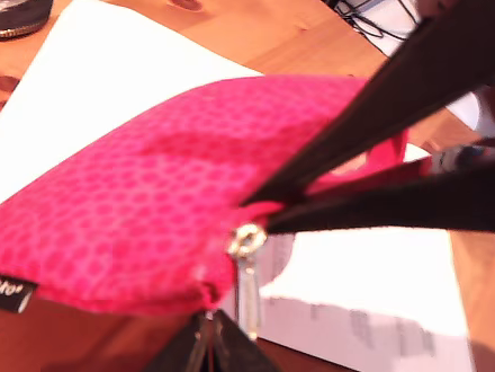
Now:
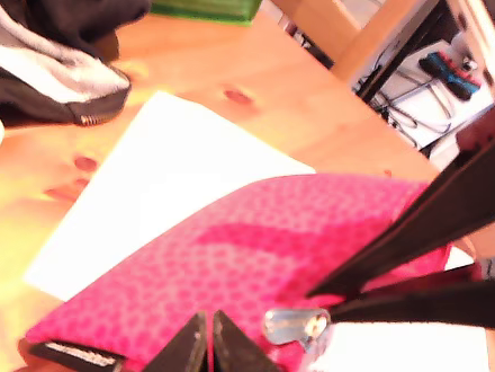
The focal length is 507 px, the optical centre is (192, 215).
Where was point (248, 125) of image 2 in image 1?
[192, 32]
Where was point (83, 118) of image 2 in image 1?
[1, 31]
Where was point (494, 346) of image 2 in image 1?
[460, 250]
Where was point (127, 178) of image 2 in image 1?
[59, 98]
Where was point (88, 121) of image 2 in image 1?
[7, 34]
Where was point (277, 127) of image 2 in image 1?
[229, 34]
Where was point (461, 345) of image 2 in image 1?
[427, 253]
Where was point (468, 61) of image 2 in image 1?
out of view
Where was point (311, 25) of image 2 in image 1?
out of view
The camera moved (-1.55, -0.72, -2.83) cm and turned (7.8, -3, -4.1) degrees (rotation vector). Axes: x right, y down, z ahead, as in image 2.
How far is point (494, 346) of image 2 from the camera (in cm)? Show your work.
Match in image 1: (460, 250)
Lens distortion: small
Without the rotation = (460, 250) rotated by (-7.8, 3, 4.1) degrees = (495, 344)
Shift in y = 344 - 346 = -2 px, too small to triangulate
Estimated depth ~ 37.3 cm
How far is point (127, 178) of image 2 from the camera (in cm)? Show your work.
Match in image 1: (59, 98)
Lens distortion: small
Without the rotation = (59, 98) rotated by (-7.8, 3, 4.1) degrees = (96, 162)
Shift in x = 96 - 127 = -31 px
Pixels from centre = 96 - 192 = -96 px
Depth = (focal length * move right - pixels from centre * move ahead) / shift = (507 * (-1.55) - (-96) * (-2.83)) / (-31) = (-785.85 - 271.68) / (-31) = -1057.53 / (-31) = 34.1 cm
